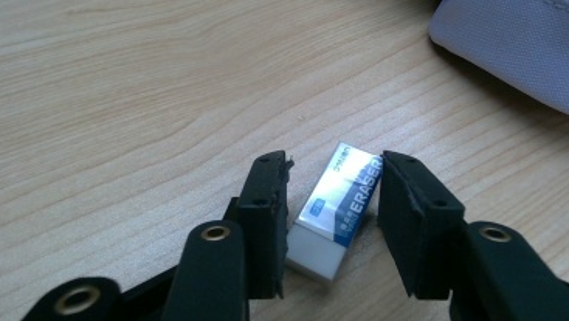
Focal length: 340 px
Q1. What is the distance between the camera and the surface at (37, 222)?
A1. 4.5 inches

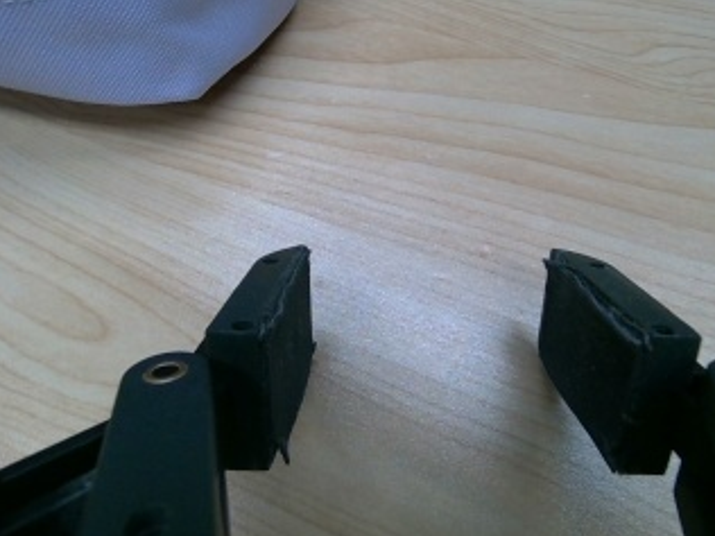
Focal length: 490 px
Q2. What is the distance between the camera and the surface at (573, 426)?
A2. 4.0 inches

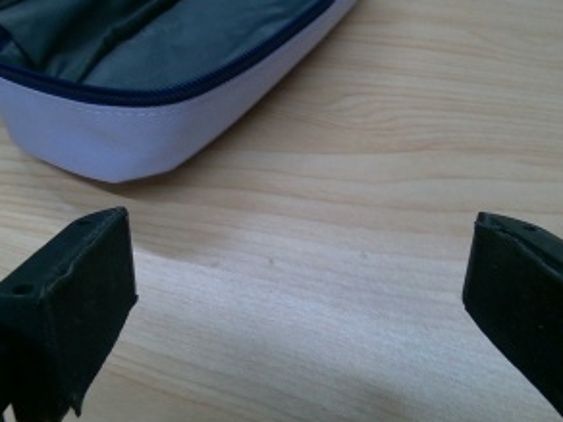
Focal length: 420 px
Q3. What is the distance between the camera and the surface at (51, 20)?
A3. 7.6 inches

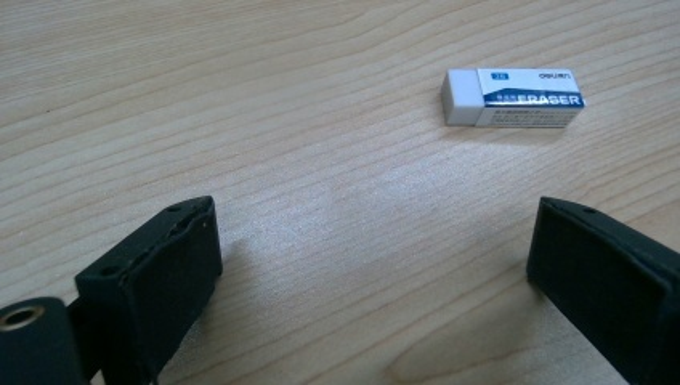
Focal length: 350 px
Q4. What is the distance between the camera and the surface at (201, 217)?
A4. 3.1 inches

